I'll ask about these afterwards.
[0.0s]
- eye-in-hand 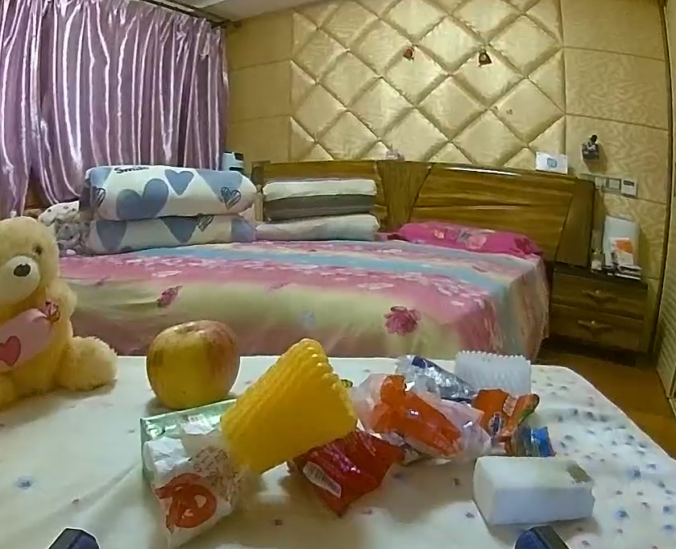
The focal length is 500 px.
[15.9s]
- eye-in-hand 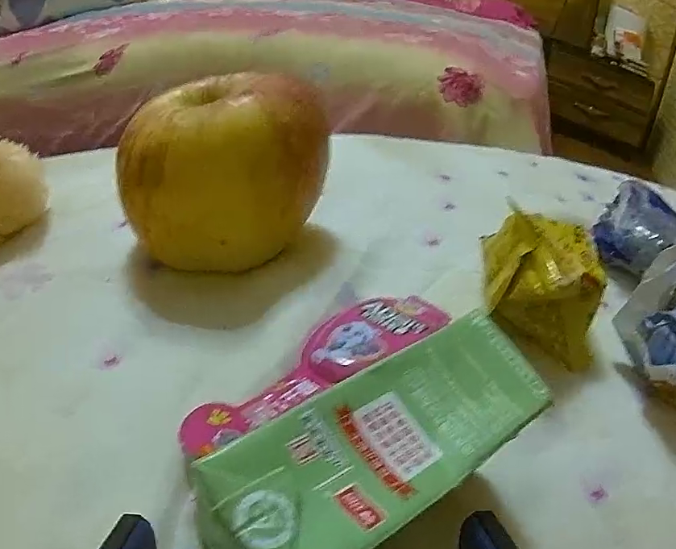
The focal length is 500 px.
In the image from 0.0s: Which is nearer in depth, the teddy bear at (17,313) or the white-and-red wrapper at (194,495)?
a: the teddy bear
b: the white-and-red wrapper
b: the white-and-red wrapper
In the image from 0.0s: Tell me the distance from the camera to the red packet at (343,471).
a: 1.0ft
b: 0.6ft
a: 1.0ft
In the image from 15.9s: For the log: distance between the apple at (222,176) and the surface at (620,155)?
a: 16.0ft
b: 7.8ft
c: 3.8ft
b: 7.8ft
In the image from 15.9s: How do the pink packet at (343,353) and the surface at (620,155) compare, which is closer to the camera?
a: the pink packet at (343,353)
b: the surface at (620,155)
a: the pink packet at (343,353)
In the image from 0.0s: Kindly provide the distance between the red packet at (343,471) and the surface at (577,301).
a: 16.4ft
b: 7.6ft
b: 7.6ft
